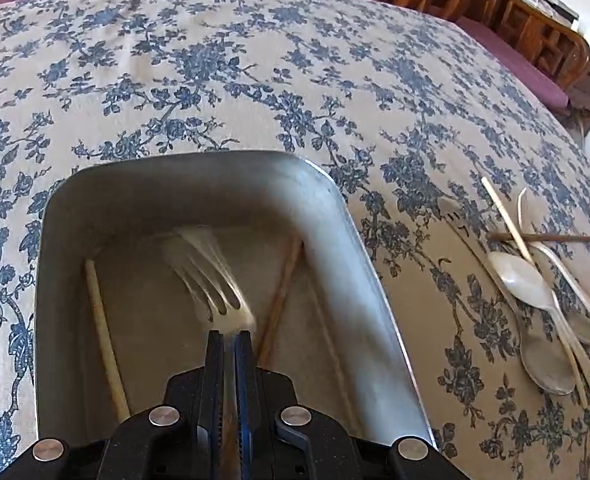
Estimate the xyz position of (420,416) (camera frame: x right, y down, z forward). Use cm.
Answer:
(4.7, 6.1, 11.8)

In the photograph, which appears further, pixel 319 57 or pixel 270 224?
pixel 319 57

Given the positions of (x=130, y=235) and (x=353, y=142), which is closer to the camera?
(x=130, y=235)

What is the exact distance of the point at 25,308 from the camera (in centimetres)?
14.5

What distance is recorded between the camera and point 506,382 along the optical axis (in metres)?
0.19

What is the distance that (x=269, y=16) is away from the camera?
40.9 centimetres

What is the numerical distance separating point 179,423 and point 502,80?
2.099 ft

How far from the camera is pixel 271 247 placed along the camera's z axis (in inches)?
7.79

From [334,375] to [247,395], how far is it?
0.09 m

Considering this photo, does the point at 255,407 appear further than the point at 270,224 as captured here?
No

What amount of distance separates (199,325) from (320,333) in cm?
5.8

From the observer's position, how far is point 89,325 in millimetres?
148

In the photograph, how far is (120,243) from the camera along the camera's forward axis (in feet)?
0.57

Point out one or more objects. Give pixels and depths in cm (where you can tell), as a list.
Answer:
- blue floral tablecloth (171, 79): 27.7 cm
- metal tray (353, 240): 15.6 cm
- clear plastic fork (202, 272)

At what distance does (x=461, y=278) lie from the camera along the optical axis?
0.740ft

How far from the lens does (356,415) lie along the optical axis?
0.15m

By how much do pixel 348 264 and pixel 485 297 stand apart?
0.12 meters

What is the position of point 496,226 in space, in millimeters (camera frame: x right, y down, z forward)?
(160, -11, 265)
